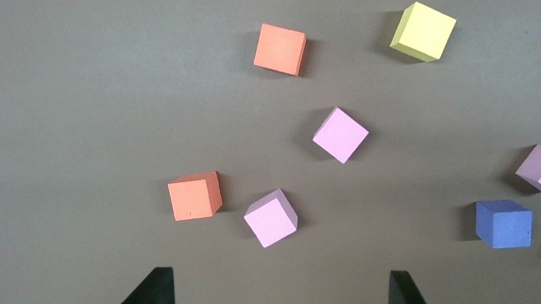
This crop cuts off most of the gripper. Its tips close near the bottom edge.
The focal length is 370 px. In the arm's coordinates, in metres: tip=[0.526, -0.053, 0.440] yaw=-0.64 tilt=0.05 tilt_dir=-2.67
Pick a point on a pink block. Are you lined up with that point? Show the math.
Pink block: pixel (341, 133)
Going straight down, the gripper lands at: (304, 153)
Gap right in the image ≈ 0.056 m
Gap up in the image ≈ 0.038 m
Image right, in the arm's axes = (cos(yaw), sin(yaw)) = (cos(-0.64), sin(-0.64)) = (0.802, -0.597)
Image up, in the arm's axes = (-sin(yaw), cos(yaw)) = (0.597, 0.802)
Move = gap right * image right + gap up * image up = 0.056 * (0.802, -0.597) + 0.038 * (0.597, 0.802) = (0.068, -0.003) m
Goal = tip + move = (0.526, -0.053) + (0.068, -0.003) = (0.594, -0.056) m
Distance to move = sqrt(0.068^2 + (-0.003)^2) = 0.068 m
Lined up (within 0.02 m)? 0.068 >= 0.02, so no
